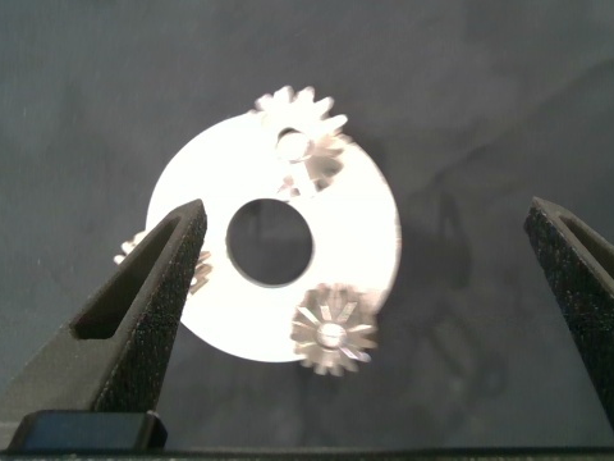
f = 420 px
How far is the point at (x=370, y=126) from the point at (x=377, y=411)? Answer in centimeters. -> Estimated: 16.8 cm.
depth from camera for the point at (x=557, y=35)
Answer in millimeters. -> The camera is 207 mm from the point at (x=557, y=35).
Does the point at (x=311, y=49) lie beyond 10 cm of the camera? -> yes
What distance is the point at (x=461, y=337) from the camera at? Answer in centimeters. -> Approximately 23.6 cm.
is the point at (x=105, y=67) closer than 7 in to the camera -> no
